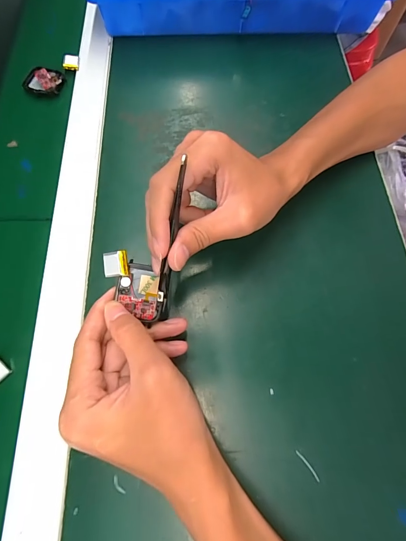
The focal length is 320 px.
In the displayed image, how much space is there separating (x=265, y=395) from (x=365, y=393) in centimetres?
7.8

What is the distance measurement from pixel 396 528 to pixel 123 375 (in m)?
0.22

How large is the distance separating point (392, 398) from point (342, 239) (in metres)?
0.14

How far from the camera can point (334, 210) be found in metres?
0.33

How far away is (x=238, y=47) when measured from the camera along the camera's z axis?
39.6cm

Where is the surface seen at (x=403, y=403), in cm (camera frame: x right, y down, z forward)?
(15.3, 9.8, 27.3)

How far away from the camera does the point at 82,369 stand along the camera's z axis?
21.1 cm

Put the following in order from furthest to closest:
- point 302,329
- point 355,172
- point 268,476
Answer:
point 355,172 > point 302,329 > point 268,476

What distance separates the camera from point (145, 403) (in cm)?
20.3

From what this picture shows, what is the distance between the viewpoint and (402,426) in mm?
270

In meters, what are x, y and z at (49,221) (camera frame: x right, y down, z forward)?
(-0.158, -0.052, 0.317)

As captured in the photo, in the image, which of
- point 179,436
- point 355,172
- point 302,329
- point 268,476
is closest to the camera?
point 179,436

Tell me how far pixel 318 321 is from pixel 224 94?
0.907 feet

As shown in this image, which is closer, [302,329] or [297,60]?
[302,329]

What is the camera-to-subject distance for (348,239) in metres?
0.32

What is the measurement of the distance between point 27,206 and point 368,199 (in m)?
0.35

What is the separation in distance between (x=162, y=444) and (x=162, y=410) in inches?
0.75

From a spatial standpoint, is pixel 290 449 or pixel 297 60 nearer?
pixel 290 449

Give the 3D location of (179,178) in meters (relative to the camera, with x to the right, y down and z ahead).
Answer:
(-0.016, -0.062, 0.203)

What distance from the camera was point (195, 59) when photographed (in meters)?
0.39

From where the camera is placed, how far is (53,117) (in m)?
0.35

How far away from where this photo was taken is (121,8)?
34.2cm
